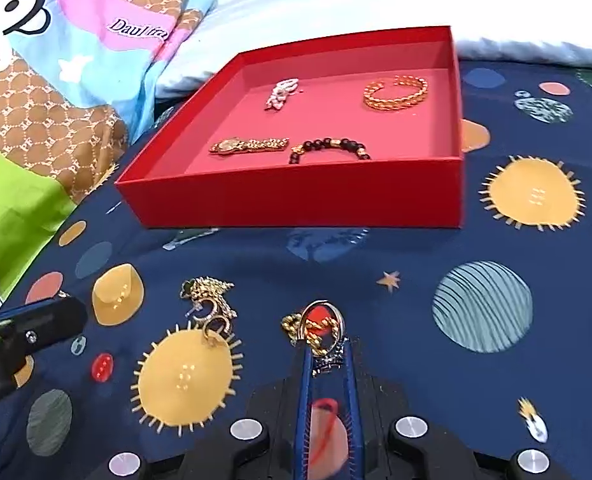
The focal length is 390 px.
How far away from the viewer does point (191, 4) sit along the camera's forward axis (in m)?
0.675

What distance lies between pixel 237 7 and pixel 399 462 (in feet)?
2.662

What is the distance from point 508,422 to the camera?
0.446ft

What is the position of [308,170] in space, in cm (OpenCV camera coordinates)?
(0.6, -3.8, 21.3)

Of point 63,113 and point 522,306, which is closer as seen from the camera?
point 522,306

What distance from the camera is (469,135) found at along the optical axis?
273mm

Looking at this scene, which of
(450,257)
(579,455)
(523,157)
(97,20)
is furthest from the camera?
(97,20)

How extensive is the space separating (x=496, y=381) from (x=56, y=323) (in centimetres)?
19.7

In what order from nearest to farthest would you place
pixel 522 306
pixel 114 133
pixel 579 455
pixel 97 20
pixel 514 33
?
pixel 579 455
pixel 522 306
pixel 514 33
pixel 114 133
pixel 97 20

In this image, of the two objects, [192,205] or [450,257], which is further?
[192,205]

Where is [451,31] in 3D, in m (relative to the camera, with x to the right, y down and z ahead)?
(0.142, -0.200, 0.316)

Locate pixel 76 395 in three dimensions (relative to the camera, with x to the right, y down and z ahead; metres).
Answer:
(-0.144, 0.097, 0.212)

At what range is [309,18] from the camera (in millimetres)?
488

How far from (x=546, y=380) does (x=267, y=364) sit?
0.136 metres

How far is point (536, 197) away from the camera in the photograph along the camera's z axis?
213 mm

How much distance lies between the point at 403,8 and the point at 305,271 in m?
0.406

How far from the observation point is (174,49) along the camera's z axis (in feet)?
1.781

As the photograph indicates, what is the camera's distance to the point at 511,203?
21.6 centimetres

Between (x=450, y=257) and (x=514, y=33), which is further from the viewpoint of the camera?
(x=514, y=33)

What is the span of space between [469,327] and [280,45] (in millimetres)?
356

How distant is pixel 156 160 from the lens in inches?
12.43

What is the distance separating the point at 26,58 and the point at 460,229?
0.575 m

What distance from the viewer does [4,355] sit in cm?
10.4
